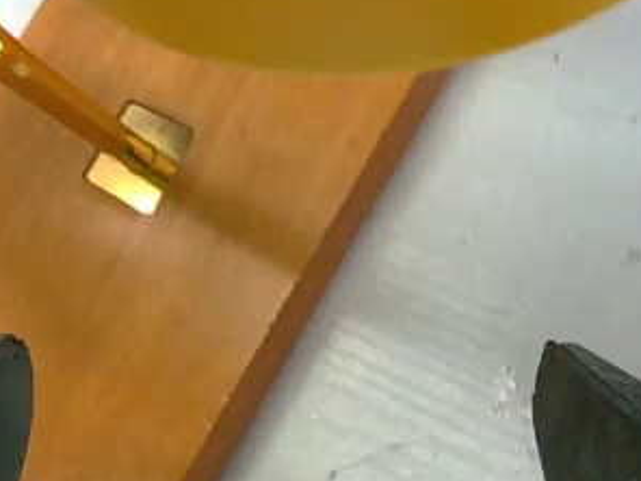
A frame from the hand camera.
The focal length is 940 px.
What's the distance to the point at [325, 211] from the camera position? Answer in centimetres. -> About 23.4 centimetres.
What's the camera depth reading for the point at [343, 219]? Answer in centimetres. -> About 23.8 centimetres.
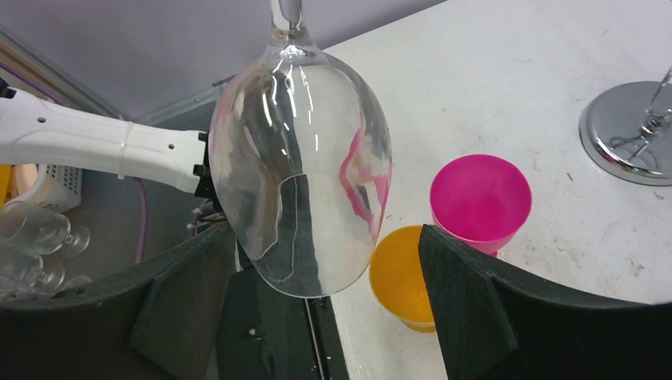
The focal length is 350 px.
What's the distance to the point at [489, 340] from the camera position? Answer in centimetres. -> About 8.4 centimetres.
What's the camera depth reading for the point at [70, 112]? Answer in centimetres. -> About 35.6 centimetres.
